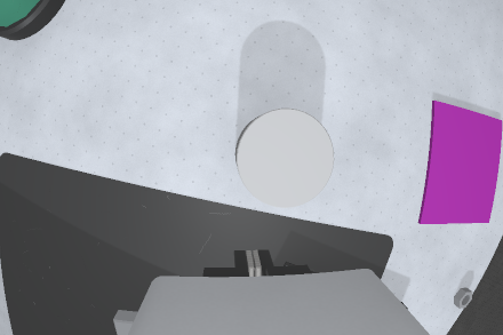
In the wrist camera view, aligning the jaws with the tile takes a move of nineteen centimetres right and three centimetres up.
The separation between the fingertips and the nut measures twenty-seven centimetres.
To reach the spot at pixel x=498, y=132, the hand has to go right.
